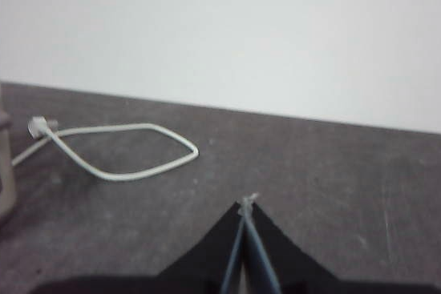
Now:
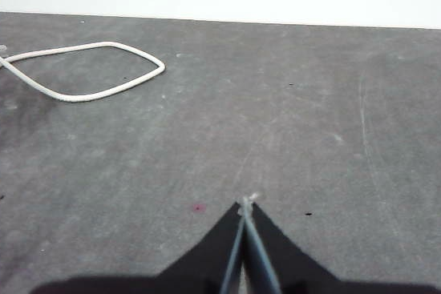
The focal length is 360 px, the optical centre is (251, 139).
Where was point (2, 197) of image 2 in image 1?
[39, 271]
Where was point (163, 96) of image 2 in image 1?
[196, 181]
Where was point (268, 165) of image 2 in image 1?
hidden
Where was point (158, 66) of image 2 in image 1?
[192, 152]
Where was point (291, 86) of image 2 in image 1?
[316, 181]
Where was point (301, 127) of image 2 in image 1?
[325, 225]
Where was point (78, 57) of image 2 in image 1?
[121, 136]
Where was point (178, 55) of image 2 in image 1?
[211, 142]
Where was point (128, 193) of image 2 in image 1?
hidden
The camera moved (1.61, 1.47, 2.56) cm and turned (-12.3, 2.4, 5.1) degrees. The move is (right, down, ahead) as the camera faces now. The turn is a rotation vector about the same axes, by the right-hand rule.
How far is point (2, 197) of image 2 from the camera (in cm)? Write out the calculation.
Same point in image 1: (39, 271)
Lens distortion: small
Without the rotation = (39, 271) rotated by (12.3, -2.4, -5.1) degrees = (40, 209)
Shift in x = 40 - 2 = 38 px
Pixels from centre = 40 - 251 = -211 px
Depth = (focal length * move right - pixels from centre * move ahead) / shift = (360 * 1.61 - (-211) * 2.56) / 38 = (579.6 - (-540.16)) / 38 = 1119.76 / 38 = 29.5 cm
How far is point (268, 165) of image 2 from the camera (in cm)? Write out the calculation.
Same point in image 1: hidden, so can't triangulate
Depth by eye ~ 34.2 cm
